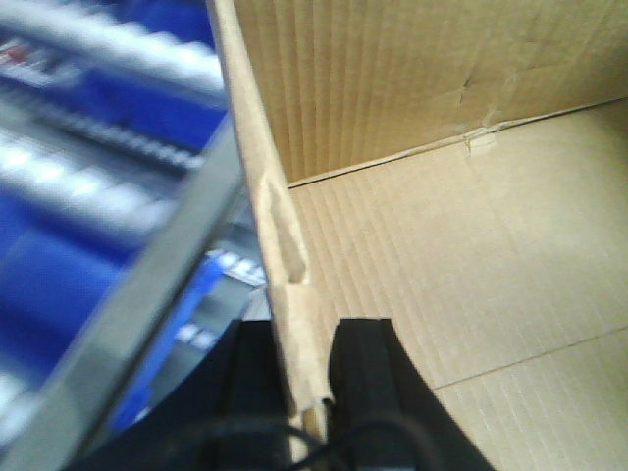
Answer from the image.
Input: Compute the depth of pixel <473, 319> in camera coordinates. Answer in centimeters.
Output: About 29.5 cm.
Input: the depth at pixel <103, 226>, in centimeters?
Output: About 36.4 cm.
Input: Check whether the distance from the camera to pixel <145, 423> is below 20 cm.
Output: Yes.
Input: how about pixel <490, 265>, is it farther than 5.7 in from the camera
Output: Yes.
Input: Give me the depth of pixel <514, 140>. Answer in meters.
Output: About 0.344 m.
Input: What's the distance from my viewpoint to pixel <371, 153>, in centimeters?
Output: About 32.8 cm.
